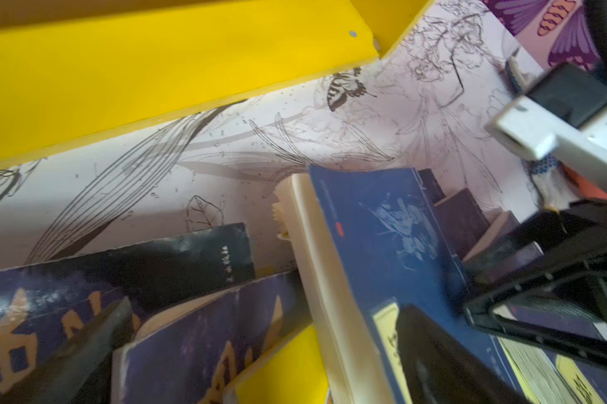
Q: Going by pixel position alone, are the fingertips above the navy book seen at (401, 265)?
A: No.
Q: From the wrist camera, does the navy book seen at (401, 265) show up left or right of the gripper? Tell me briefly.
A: Going by the photo, right.
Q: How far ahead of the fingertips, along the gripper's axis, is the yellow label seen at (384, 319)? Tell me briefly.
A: 0.031 meters from the fingertips.
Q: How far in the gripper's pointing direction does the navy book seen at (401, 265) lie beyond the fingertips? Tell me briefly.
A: Something like 0.061 meters.
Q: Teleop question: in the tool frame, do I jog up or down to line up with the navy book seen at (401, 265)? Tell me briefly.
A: The gripper should go down.
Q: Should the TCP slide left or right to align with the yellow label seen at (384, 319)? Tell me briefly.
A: Right, no doubt.
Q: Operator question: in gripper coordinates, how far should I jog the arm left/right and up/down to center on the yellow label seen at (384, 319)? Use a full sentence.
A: Move the gripper 0.063 meters to the right and 0.043 meters down.
